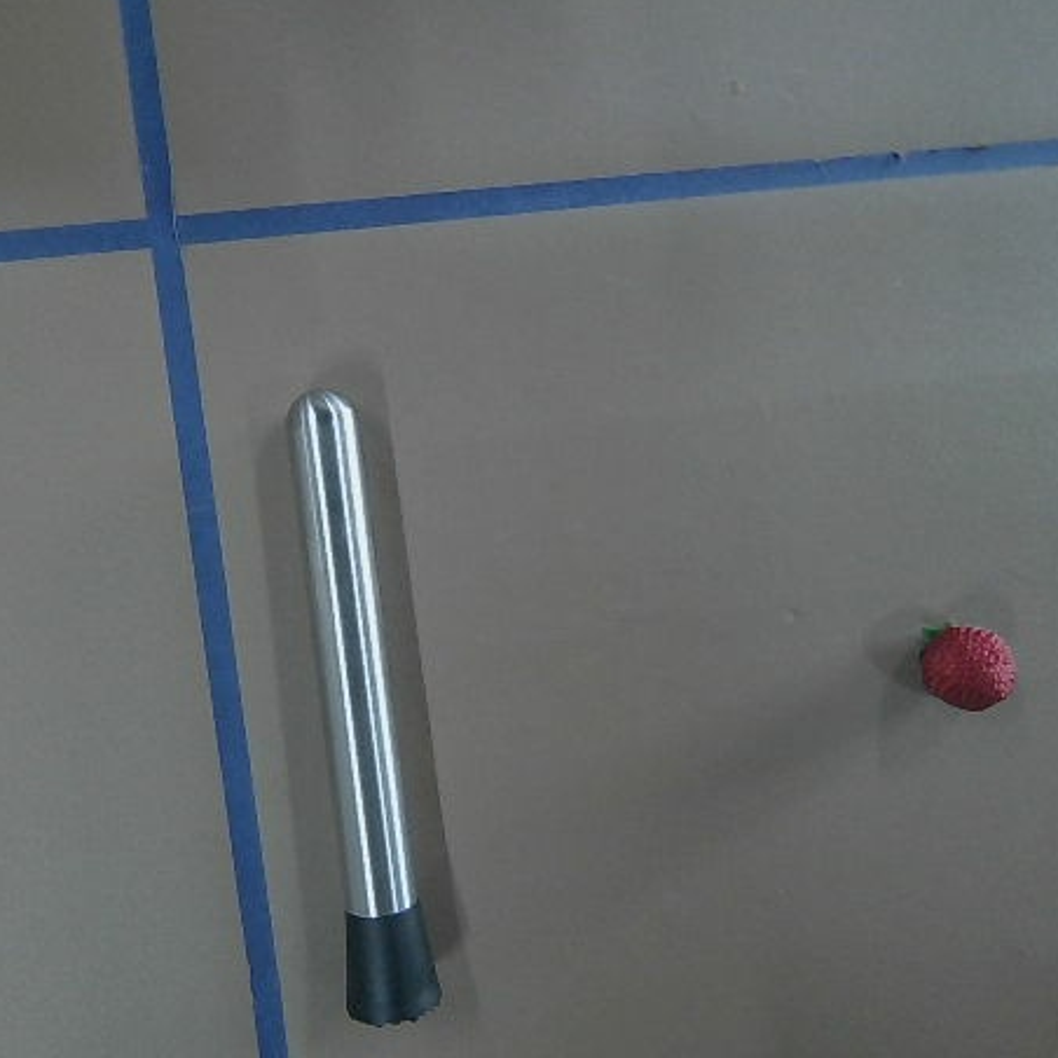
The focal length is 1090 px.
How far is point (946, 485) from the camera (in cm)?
40.6
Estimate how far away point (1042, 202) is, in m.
0.409
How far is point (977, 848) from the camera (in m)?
0.412
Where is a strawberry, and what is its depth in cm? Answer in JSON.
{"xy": [965, 661], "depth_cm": 38.3}
